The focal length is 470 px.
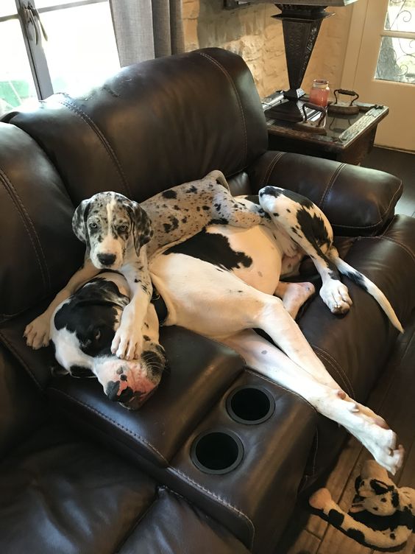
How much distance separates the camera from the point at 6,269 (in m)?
1.28

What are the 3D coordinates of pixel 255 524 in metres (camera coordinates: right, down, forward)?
(0.11, 0.56, 1.07)

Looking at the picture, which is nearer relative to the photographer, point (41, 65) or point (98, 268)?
point (98, 268)

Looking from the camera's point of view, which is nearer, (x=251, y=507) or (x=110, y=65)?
(x=251, y=507)

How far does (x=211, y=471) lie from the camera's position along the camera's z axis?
1120 mm

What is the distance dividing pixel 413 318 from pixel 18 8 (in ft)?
7.48

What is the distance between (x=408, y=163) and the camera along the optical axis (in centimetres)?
399

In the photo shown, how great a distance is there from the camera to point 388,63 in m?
3.92

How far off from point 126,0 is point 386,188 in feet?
4.44

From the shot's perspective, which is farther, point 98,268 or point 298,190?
point 298,190

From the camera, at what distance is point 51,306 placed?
4.53 feet

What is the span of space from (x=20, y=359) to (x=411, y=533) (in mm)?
1329

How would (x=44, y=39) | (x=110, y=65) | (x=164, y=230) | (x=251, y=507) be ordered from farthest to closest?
(x=110, y=65) > (x=44, y=39) > (x=164, y=230) > (x=251, y=507)

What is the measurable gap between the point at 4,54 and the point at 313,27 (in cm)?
150

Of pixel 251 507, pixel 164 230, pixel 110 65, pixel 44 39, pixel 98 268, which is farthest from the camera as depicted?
pixel 110 65

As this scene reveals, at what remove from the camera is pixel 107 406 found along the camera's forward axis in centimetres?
122

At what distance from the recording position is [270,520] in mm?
1165

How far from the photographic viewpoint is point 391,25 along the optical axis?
12.4 feet

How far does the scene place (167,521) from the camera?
110 cm

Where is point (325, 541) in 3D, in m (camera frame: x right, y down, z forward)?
(0.38, 0.85, 1.52)

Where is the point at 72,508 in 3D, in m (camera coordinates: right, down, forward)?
(-0.33, 0.56, 1.15)

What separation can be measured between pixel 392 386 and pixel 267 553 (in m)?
1.03

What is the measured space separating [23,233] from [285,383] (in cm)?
86
